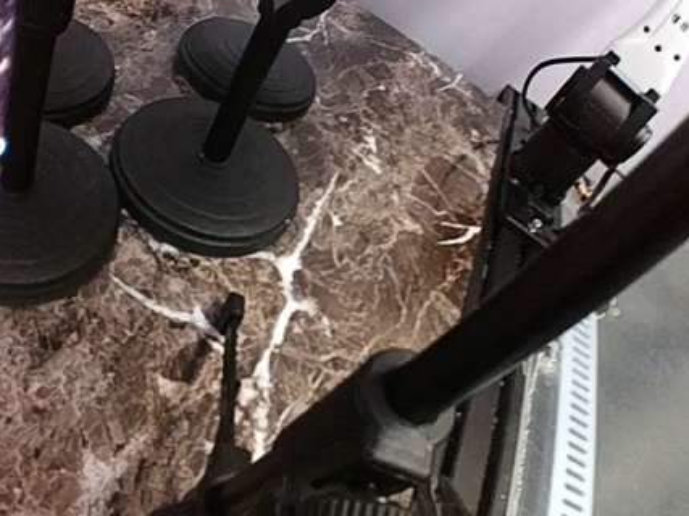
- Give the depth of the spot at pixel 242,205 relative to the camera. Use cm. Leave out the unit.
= 29.5
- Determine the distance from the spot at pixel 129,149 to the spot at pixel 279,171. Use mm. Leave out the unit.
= 90
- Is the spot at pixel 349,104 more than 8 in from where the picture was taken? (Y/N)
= Y
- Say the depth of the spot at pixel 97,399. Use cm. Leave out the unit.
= 21.2
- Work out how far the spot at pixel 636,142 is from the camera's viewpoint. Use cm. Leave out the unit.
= 42.0
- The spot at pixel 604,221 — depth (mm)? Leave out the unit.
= 57
